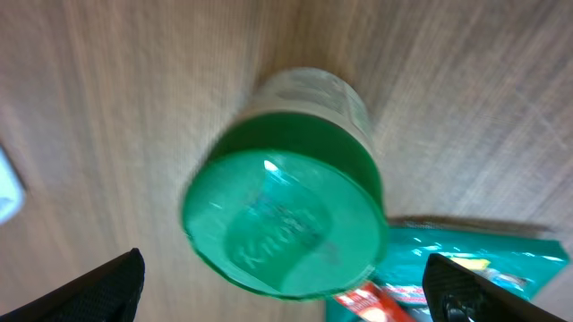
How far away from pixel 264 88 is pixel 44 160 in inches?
7.38

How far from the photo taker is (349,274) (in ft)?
0.30

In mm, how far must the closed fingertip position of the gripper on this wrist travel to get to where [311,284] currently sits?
12

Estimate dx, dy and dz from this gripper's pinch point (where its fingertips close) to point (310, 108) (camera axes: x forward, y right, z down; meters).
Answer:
(0.002, 0.009, -0.052)

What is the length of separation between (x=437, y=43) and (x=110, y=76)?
173 millimetres

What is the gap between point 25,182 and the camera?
23.0cm

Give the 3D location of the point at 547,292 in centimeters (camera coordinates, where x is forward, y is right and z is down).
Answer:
(19.6, 17.9, 9.0)

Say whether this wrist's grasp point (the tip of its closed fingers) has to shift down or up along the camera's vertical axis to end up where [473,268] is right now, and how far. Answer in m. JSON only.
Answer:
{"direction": "down", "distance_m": 0.032}

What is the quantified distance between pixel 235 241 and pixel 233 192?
0.02m

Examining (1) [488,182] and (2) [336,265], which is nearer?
(2) [336,265]

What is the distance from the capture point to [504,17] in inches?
4.74

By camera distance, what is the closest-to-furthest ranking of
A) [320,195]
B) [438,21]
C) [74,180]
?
[320,195] → [438,21] → [74,180]

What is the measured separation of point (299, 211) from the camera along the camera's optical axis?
83 mm

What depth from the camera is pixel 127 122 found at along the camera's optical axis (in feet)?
0.59

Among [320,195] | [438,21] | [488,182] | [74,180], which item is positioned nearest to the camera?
[320,195]

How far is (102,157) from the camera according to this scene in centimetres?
20.1

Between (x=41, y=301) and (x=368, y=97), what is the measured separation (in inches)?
5.61

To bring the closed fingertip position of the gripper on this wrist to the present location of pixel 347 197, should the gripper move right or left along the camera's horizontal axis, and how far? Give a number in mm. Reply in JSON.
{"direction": "right", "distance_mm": 17}

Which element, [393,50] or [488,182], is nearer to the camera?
[393,50]

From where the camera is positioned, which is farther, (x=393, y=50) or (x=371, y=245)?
(x=393, y=50)

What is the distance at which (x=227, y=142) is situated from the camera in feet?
0.29

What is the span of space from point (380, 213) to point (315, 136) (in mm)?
28

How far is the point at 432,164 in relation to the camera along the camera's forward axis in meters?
0.16

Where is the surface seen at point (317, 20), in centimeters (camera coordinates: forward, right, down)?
(13.3, 1.5, -6.5)

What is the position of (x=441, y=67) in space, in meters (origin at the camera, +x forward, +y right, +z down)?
(0.134, 0.074, -0.043)

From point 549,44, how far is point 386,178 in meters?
0.09

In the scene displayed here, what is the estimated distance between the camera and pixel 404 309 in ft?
0.69
